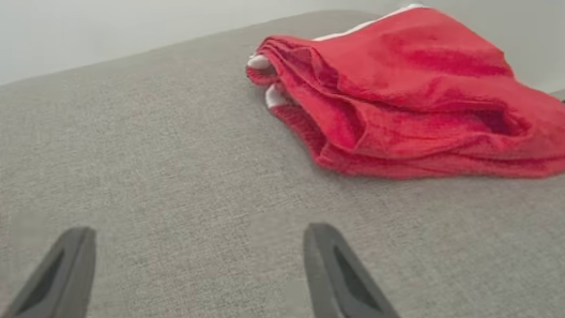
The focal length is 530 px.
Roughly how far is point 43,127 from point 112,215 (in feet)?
0.403

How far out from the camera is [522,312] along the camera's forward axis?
0.677 ft

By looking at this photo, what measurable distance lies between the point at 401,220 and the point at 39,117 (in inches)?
10.18

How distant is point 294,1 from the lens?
668 mm

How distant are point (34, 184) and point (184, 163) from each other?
0.087m

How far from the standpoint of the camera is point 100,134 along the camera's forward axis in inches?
12.86

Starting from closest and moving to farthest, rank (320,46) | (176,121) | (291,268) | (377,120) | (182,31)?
(291,268)
(377,120)
(320,46)
(176,121)
(182,31)

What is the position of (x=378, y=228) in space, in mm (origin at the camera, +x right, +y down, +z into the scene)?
(44, 33, 247)

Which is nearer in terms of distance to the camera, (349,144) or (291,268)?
(291,268)

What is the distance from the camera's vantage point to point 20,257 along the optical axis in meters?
0.234

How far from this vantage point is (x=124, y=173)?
289 millimetres

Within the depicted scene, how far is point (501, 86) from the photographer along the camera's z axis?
11.40 inches

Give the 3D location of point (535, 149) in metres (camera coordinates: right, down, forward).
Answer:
(0.121, -0.004, 0.268)

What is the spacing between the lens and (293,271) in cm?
22.6

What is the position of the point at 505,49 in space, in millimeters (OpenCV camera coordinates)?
(317, -153, 813)

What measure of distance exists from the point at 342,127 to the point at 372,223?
0.048 m

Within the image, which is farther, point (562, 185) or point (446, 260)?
point (562, 185)

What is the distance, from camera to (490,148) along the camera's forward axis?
0.868 ft

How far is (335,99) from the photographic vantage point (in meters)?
0.270

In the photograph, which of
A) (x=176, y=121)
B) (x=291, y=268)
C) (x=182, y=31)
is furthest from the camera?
(x=182, y=31)

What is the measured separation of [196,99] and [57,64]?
0.316 metres

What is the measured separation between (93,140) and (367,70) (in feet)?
0.561

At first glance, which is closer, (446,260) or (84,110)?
(446,260)
